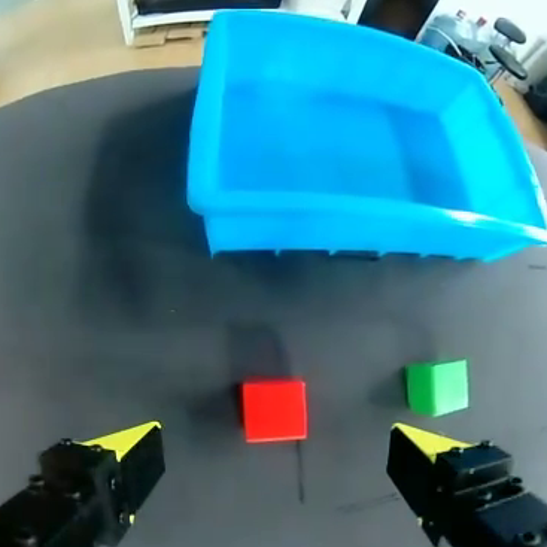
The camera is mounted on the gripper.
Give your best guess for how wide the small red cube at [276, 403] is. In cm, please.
3 cm.
